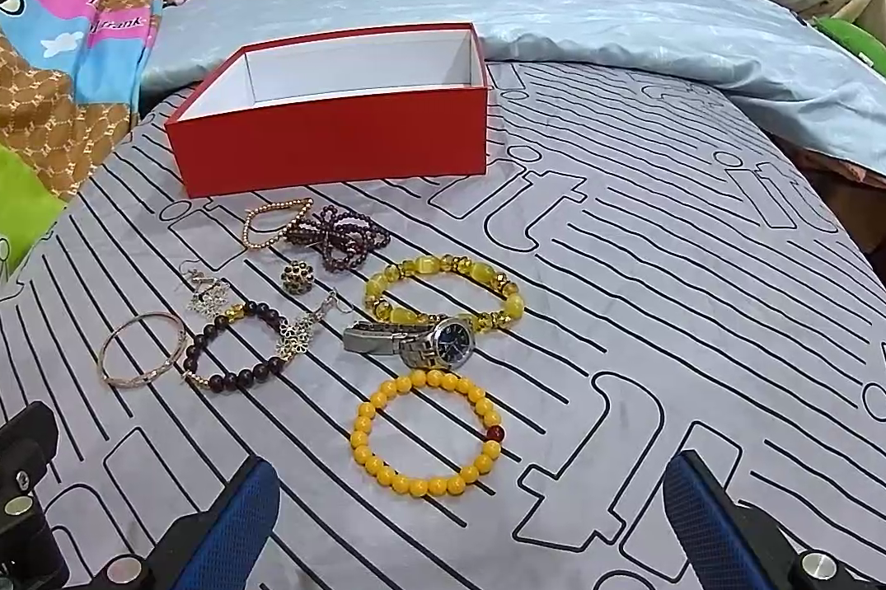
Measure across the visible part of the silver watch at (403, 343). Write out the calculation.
Actual size ≈ 6.4 cm
Opposite edges: (343, 343), (474, 343)
Size in the image = 474 - 343 = 131 px
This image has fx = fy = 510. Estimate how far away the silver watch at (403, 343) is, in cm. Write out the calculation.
Depth = focal length × actual size / size in the image = 510 × 6.4 / 131 = 24.9 cm
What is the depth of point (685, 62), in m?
0.501
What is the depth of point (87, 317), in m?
0.260
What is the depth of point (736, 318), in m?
0.262
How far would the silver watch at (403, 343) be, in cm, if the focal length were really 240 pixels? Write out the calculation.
Depth = focal length × actual size / size in the image = 240 × 6.4 / 131 = 11.7 cm
